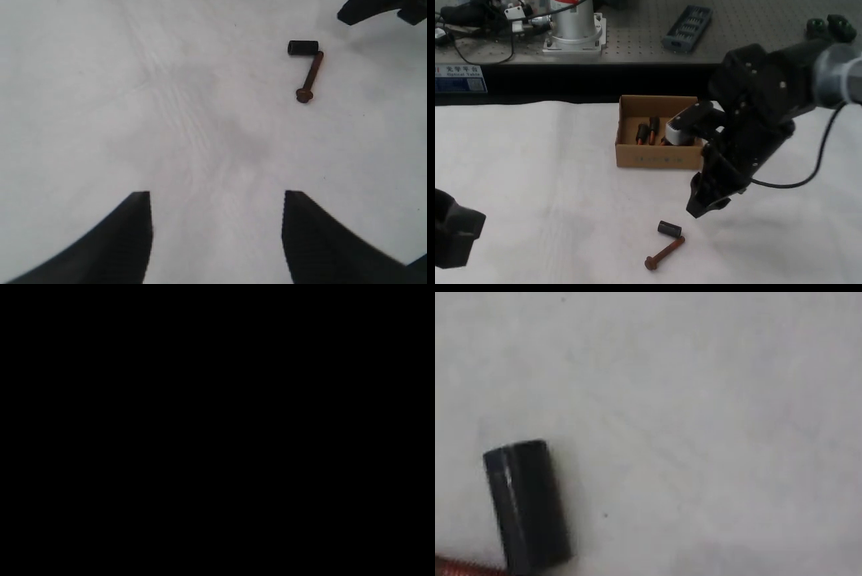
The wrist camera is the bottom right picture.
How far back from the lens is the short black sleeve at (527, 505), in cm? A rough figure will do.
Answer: 16 cm.
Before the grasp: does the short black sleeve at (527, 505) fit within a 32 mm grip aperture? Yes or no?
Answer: Yes.
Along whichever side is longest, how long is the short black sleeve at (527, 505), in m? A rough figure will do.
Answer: 0.03 m.
